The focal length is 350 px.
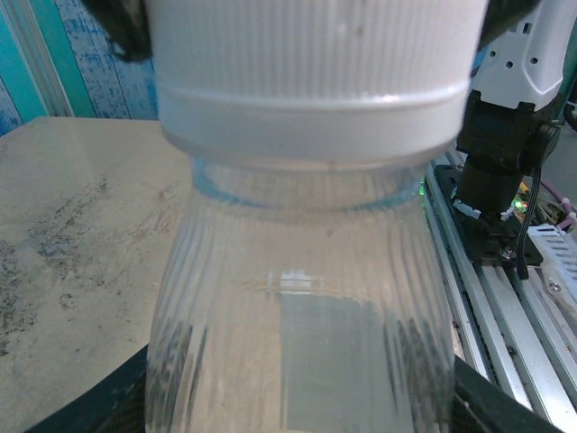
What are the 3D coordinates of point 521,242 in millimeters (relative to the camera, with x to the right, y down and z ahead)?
(237, 26, 356)

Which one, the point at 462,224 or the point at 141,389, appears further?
the point at 462,224

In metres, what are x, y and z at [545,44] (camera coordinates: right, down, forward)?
(0.212, -0.143, 0.288)

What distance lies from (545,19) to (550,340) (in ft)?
0.863

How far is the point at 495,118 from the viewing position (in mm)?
340

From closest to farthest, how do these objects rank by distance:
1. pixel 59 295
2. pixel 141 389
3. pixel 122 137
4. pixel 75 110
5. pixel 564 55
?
pixel 141 389 → pixel 564 55 → pixel 59 295 → pixel 122 137 → pixel 75 110

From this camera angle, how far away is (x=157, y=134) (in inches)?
24.80

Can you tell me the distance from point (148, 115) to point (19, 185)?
320mm

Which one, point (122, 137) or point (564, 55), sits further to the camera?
point (122, 137)

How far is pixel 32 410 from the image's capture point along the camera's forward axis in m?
0.249

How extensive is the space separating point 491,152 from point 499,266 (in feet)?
0.387

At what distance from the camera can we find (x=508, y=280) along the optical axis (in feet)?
1.136

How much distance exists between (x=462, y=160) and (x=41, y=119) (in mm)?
787

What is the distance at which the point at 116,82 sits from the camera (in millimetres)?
718

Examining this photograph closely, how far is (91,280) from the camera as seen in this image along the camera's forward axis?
0.348 meters

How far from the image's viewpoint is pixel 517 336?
11.70 inches

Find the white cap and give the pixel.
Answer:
(311, 72)

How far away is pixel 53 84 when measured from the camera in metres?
0.719
